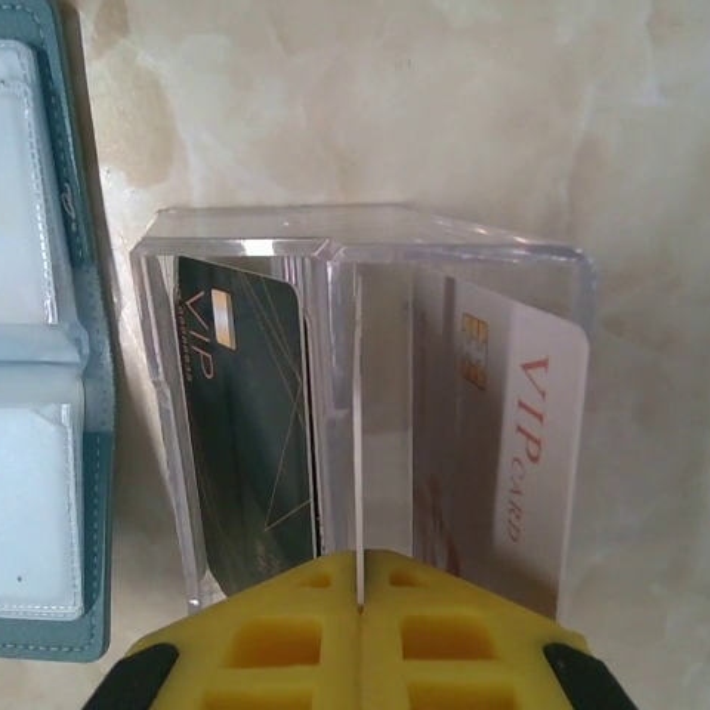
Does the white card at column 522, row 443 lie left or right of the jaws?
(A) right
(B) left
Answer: A
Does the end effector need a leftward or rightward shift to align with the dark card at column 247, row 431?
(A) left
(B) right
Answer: A
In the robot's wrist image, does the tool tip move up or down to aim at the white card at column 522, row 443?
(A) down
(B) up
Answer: B
